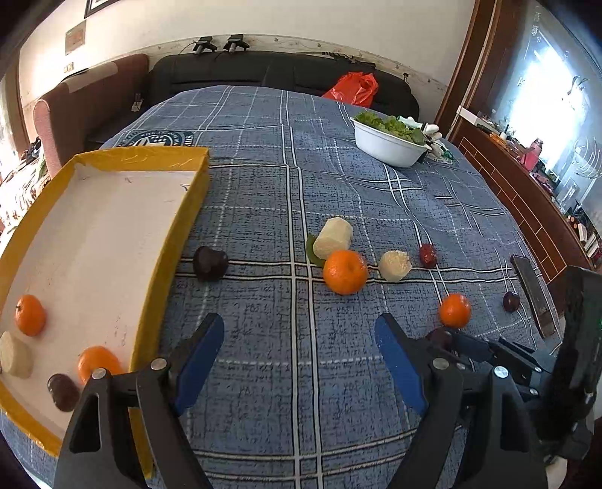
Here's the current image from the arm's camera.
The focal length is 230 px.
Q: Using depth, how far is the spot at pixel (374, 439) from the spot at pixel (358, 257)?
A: 5.7 inches
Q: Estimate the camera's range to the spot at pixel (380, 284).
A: 8.2 inches
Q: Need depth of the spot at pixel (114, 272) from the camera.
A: 6.2 inches
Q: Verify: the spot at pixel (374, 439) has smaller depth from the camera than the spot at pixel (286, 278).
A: Yes
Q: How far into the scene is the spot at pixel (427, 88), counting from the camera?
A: 49.3 inches
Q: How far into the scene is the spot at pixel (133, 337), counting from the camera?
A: 5.2 inches
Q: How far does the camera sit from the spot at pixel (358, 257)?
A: 7.2 inches
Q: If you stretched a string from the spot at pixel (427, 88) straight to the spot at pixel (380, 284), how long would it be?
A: 75.4 inches
